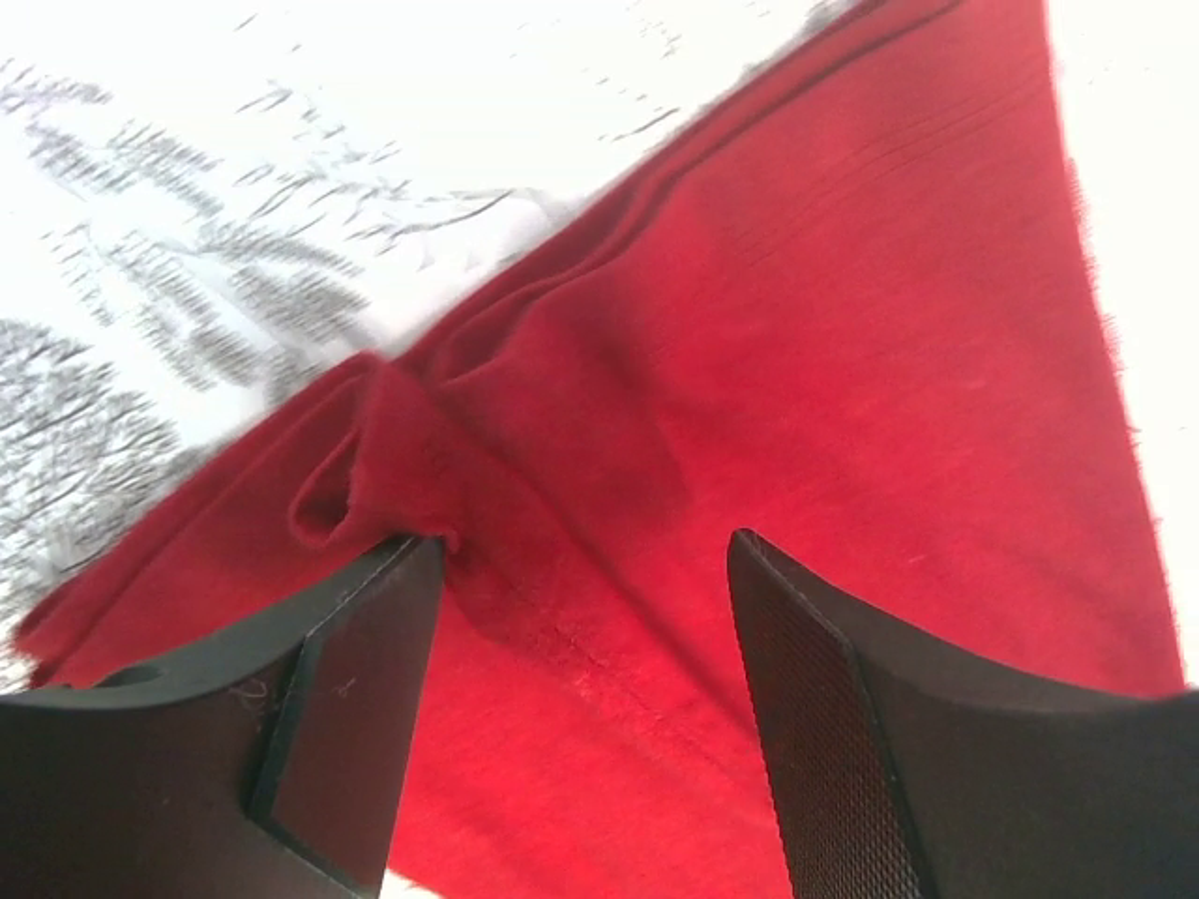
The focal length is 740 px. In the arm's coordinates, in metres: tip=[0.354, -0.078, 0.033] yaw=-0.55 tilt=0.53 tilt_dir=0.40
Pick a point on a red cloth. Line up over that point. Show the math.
Red cloth: pixel (817, 336)
Spot straight below the gripper: (556, 508)
Offset right in the image: about 0.059 m
Offset up in the image: about 0.035 m
Image right, in the arm's axes = (cos(yaw), sin(yaw)) = (cos(-0.55), sin(-0.55)) = (0.853, -0.523)
Image up, in the arm's axes = (-sin(yaw), cos(yaw)) = (0.523, 0.853)
Move = offset right * image right + offset up * image up = 0.059 * (0.853, -0.523) + 0.035 * (0.523, 0.853) = (0.069, -0.001) m
Target = tip + move = (0.354, -0.078) + (0.069, -0.001) = (0.423, -0.079) m
Length of the move = sqrt(0.069^2 + (-0.001)^2) = 0.069 m
Lined up before moving (within 0.02 m)? 0.069 >= 0.02, so no
